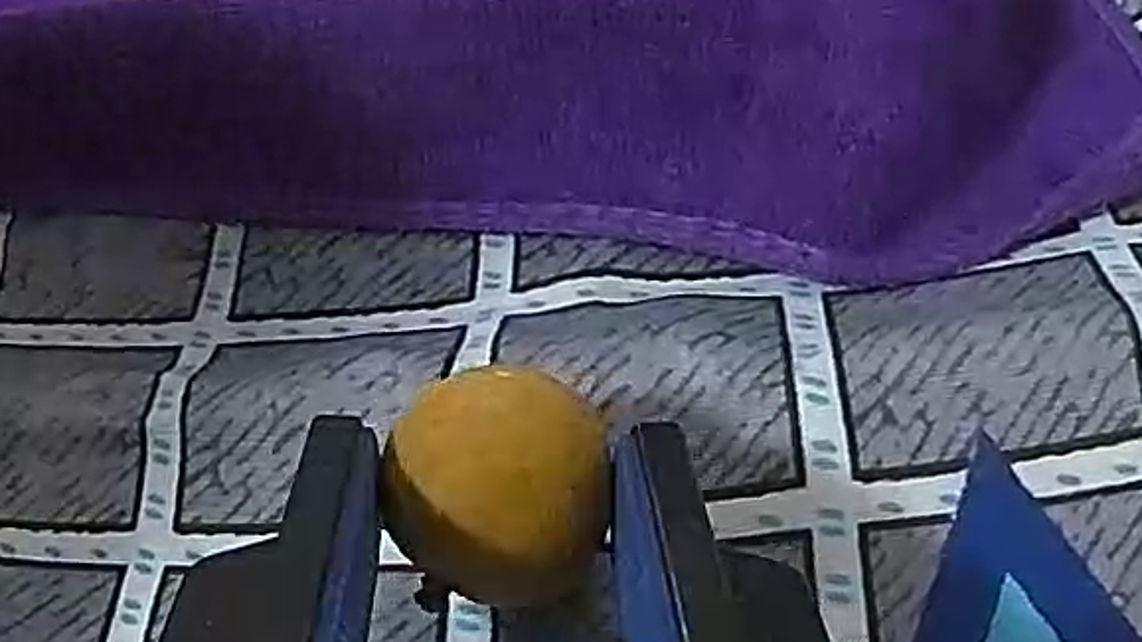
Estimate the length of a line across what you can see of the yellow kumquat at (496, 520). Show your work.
True size ≈ 2.4 cm
Endpoints: (496, 364), (496, 607)
Size in the image = 607 - 364 = 243 px
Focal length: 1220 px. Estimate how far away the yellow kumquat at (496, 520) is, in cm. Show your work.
Depth = focal length · true size / size in the image = 1220 · 2.4 / 243 = 12.0 cm
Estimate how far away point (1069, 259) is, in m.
0.146
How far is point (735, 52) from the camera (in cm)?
15.4
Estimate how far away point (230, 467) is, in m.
0.152
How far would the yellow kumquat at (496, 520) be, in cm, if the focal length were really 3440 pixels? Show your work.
Depth = focal length · true size / size in the image = 3440 · 2.4 / 243 = 34.0 cm
